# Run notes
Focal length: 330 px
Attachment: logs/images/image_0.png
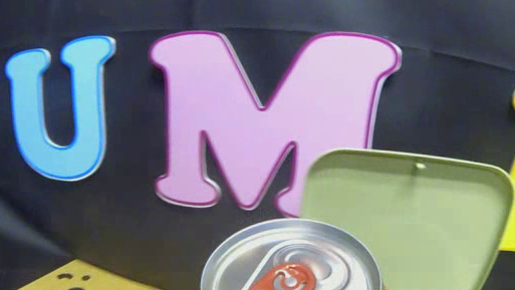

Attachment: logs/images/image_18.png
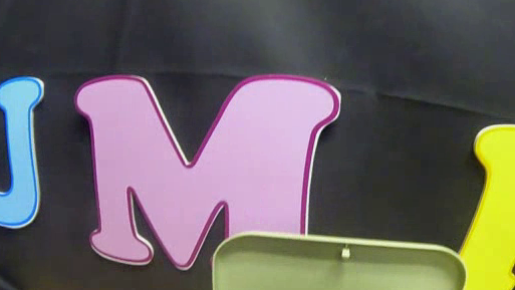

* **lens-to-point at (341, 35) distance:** 33.2cm
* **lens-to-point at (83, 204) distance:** 43.0cm
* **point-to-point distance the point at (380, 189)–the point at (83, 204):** 41.3cm
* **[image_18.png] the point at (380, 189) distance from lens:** 34.5cm
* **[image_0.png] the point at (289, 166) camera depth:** 44.4cm
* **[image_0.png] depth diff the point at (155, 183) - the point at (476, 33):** 19.2cm
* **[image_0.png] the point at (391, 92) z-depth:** 37.9cm
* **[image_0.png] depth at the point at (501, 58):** 32.0cm
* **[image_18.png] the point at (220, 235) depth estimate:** 39.2cm
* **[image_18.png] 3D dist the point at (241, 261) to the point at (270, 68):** 23.6cm
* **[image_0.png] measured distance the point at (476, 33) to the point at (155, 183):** 54.0cm
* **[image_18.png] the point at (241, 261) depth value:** 21.1cm
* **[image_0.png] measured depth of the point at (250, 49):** 42.0cm
